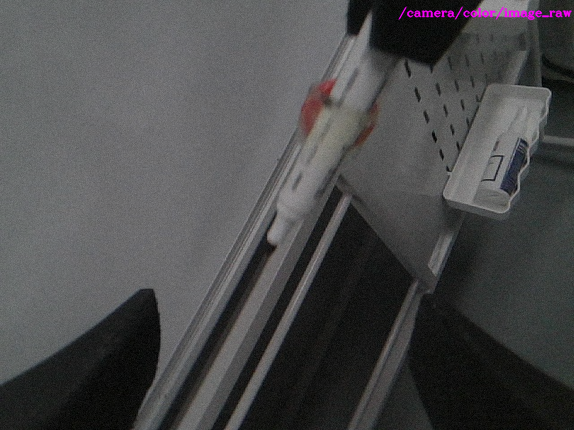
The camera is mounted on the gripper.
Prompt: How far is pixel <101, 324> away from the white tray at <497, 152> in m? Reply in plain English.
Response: Somewhere around 0.604 meters.

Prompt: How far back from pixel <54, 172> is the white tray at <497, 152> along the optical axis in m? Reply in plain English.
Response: Something like 0.402 meters.

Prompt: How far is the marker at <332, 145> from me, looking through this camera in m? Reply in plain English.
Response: The camera is 0.146 meters from the marker at <332, 145>.

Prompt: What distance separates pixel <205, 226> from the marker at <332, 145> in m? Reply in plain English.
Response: Just about 0.144 meters.

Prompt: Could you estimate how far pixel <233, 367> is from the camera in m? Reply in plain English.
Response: 0.320 meters.

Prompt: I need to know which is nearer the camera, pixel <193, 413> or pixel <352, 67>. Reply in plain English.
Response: Pixel <352, 67> is nearer.

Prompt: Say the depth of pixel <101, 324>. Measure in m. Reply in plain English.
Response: That's 0.091 meters.

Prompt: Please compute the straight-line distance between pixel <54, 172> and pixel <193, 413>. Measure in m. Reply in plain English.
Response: Around 0.200 meters.

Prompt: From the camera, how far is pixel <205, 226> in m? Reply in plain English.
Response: Maybe 0.270 meters.

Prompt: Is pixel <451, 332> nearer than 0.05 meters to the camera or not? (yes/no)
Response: No

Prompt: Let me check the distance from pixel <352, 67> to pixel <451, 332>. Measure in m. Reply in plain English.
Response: About 0.080 meters.

